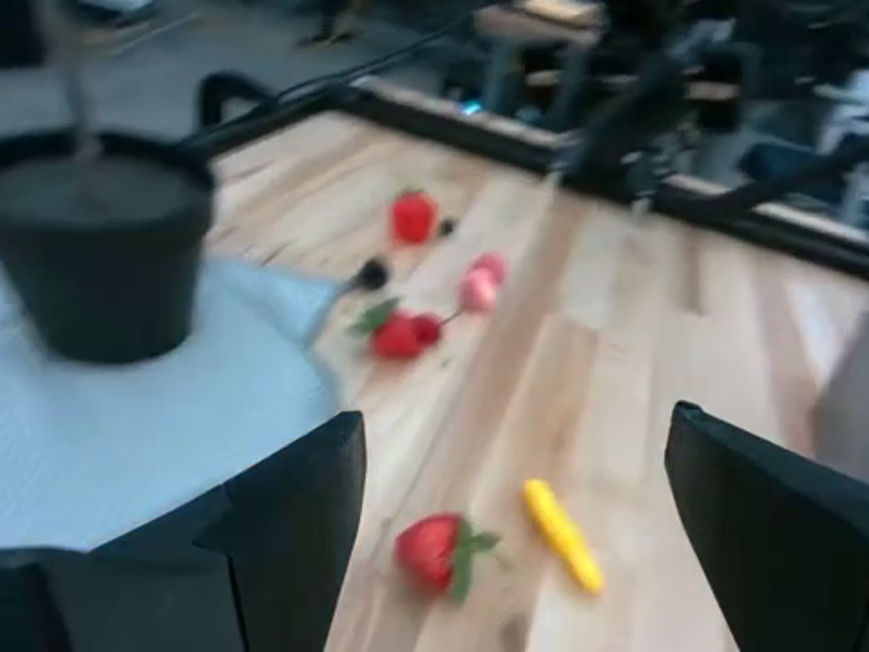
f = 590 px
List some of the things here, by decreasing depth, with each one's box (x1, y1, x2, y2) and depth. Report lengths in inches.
- red strawberry: [391, 190, 436, 243], 20.0 in
- pink toy fruit: [460, 270, 498, 313], 17.4 in
- red strawberry: [411, 313, 442, 346], 15.7 in
- red strawberry: [369, 313, 425, 359], 14.7 in
- yellow plastic stick: [523, 480, 605, 594], 11.6 in
- red strawberry: [395, 513, 500, 603], 9.9 in

